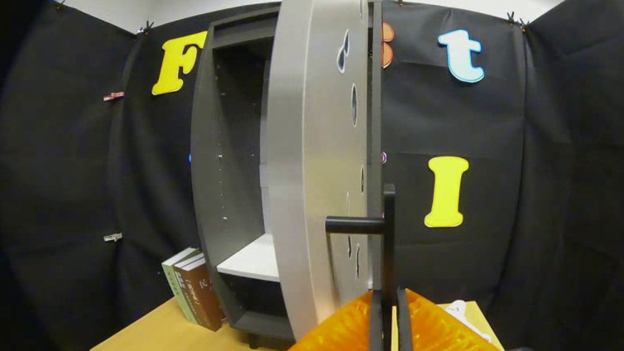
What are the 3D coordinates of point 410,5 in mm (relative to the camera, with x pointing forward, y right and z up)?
(719, 289, 683)

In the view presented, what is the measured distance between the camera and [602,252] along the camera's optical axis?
0.389 metres

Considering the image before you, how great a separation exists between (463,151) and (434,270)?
1.570 feet

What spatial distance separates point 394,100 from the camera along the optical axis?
2.511ft

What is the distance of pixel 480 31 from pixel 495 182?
647 mm

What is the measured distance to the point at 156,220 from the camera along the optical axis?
94.9 cm

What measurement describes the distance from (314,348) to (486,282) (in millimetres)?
1025

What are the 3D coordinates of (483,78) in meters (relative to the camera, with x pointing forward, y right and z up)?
(0.726, 0.555, 0.390)

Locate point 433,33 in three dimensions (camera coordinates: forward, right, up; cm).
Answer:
(72.8, 36.9, 55.7)

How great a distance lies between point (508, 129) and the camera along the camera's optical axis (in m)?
0.729

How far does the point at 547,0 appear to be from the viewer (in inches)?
24.82

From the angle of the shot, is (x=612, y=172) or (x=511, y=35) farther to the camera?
(x=511, y=35)

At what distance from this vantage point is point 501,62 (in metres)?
0.710

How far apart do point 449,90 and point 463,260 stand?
2.205 ft

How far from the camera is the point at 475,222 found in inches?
30.44

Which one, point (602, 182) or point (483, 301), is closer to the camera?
point (602, 182)

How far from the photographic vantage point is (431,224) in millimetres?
791

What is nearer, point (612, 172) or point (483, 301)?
point (612, 172)

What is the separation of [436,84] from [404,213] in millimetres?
485

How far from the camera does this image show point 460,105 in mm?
745

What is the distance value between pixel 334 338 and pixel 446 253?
0.860 metres
